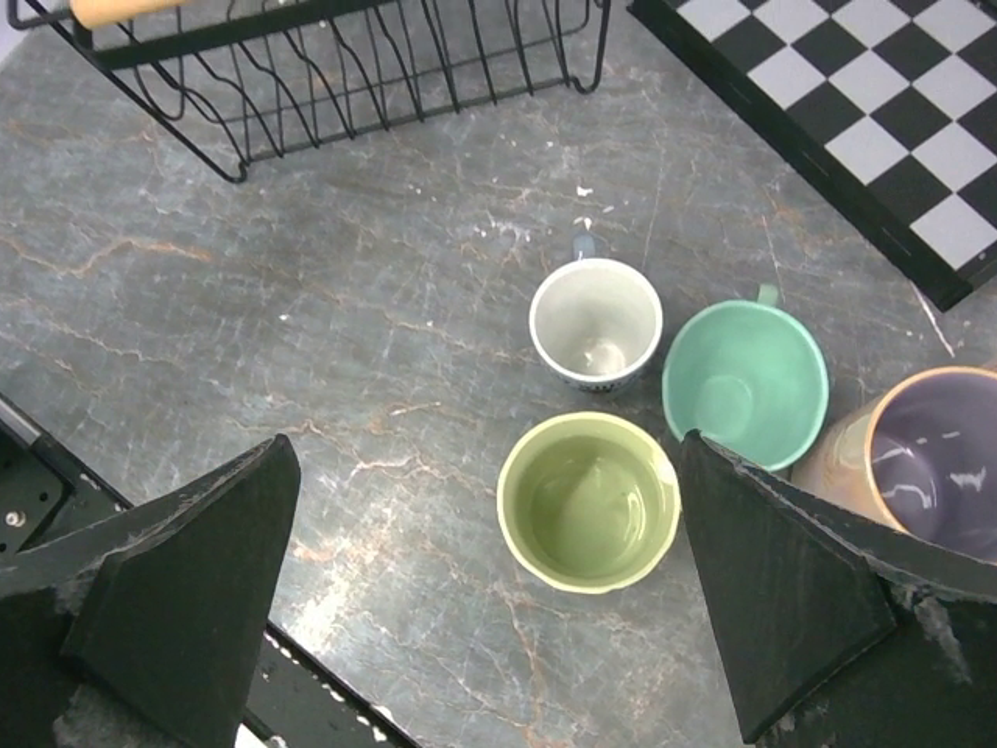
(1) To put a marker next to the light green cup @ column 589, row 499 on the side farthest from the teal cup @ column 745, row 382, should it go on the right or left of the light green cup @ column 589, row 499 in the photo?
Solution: Left.
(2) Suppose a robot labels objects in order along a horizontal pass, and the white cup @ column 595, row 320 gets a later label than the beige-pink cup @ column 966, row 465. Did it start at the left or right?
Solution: Right.
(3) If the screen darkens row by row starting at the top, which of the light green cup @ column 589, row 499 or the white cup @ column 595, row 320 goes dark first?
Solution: The white cup.
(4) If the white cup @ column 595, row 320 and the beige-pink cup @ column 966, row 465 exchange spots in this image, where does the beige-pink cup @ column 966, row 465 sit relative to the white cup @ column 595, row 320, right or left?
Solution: Left.
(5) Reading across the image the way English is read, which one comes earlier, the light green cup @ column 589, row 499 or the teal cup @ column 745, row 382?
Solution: The light green cup.
